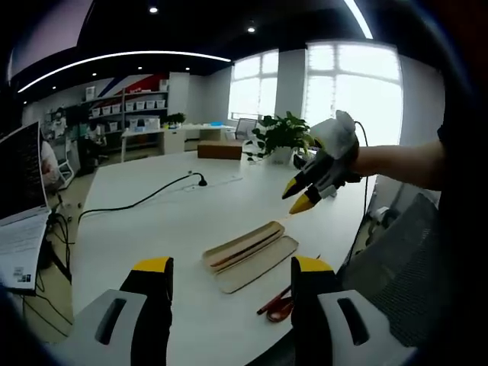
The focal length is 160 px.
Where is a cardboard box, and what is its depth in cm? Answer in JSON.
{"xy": [229, 150], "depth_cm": 105.3}
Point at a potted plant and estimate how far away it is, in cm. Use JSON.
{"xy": [285, 135], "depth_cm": 101.2}
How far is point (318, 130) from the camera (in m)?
0.236
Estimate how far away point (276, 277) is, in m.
0.305
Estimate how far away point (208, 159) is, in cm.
104.5
